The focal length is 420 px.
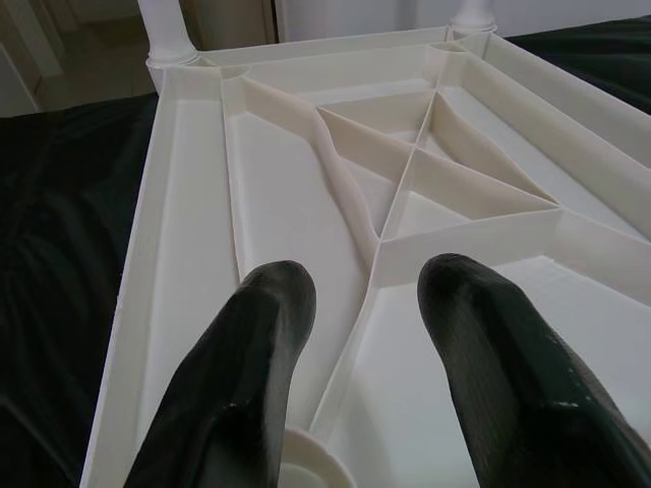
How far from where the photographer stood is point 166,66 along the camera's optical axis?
12.88 inches

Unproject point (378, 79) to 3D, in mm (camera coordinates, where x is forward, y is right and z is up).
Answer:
(358, 41, 142)

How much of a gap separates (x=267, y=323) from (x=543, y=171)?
23.6cm

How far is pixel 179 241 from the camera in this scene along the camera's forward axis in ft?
0.736

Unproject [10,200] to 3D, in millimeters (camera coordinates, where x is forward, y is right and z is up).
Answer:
(316, -248, 33)

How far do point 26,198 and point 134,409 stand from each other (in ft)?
0.822

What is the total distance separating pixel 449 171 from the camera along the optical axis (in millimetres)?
222

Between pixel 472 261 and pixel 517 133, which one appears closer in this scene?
pixel 472 261

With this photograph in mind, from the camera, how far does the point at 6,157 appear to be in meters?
0.377

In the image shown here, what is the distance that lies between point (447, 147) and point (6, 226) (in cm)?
31.3

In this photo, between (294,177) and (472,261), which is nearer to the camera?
(472,261)

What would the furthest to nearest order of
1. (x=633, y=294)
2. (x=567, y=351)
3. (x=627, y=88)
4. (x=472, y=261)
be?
(x=627, y=88) > (x=633, y=294) > (x=472, y=261) > (x=567, y=351)

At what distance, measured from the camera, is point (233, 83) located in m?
0.310

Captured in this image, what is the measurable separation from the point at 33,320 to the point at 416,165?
0.732 feet

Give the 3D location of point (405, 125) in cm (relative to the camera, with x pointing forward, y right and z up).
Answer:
(29.4, 5.2, 8.4)

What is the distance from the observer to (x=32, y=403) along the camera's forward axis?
17.9 centimetres

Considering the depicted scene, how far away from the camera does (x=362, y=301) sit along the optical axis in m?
0.169

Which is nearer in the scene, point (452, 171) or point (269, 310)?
point (269, 310)

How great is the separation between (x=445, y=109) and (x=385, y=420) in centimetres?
21.8

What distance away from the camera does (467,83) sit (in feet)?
1.164

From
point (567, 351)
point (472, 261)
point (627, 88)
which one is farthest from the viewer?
point (627, 88)

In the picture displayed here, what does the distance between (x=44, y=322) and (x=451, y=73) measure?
0.347 meters

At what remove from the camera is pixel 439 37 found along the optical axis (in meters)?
0.384
